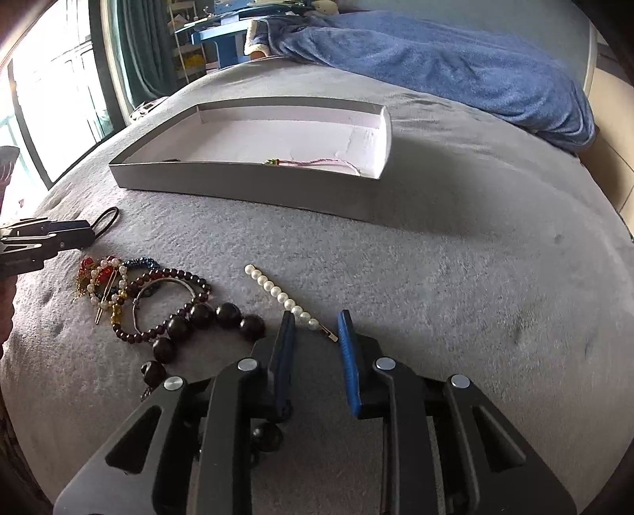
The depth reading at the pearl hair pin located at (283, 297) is 13.2 cm.
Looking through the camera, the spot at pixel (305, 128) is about 27.9 cm away.
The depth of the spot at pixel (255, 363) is 7.4 cm.
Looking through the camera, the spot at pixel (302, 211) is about 18.1 cm away.
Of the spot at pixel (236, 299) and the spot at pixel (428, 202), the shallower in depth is the spot at pixel (236, 299).
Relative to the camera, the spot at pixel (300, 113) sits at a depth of 28.9 cm.
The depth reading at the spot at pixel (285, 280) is 14.4 cm.
